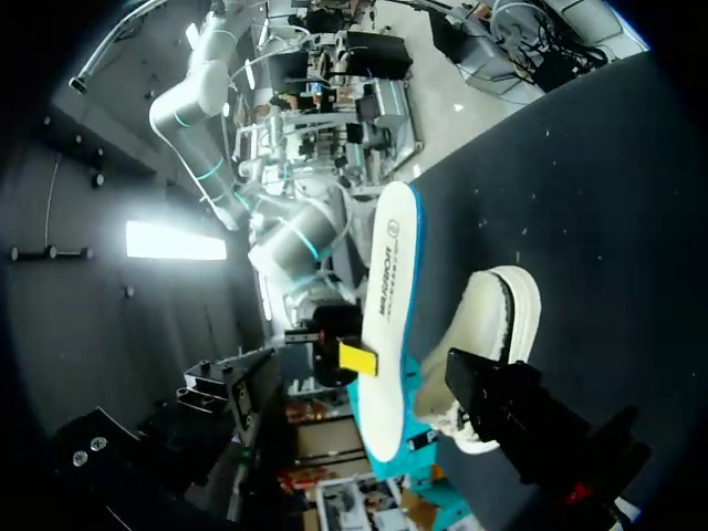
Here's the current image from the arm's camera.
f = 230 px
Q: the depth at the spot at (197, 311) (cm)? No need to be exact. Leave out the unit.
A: 339
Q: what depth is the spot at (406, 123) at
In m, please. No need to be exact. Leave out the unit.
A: 1.65
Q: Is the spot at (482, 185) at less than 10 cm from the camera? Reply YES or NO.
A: NO.
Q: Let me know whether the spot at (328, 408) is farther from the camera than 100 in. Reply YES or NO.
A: YES.
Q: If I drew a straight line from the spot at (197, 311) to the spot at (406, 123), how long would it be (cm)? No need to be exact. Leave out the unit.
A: 425
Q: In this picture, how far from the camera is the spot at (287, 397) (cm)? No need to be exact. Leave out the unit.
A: 387
